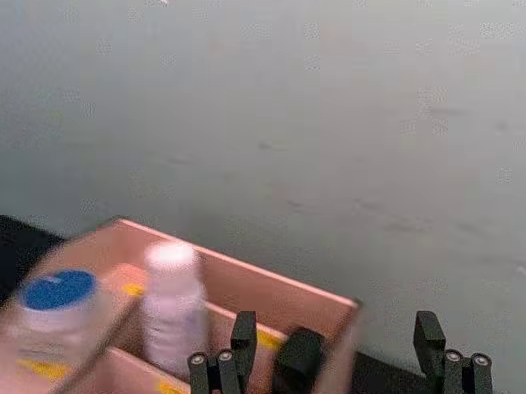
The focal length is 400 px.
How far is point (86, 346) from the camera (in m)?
0.329
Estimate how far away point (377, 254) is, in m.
0.423
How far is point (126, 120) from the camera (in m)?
0.492
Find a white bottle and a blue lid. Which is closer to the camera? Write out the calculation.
White bottle: at (174, 311), depth ~ 27.7 cm
Blue lid: at (61, 289), depth ~ 30.6 cm
Compare the depths: 27.7 < 30.6
Closer: white bottle
